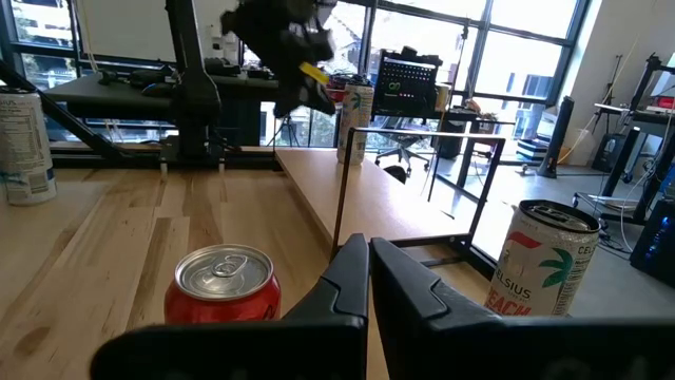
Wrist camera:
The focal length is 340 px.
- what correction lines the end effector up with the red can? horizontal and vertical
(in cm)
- The horizontal and vertical correction to target the red can is 7.4 cm to the left and 5.6 cm down.
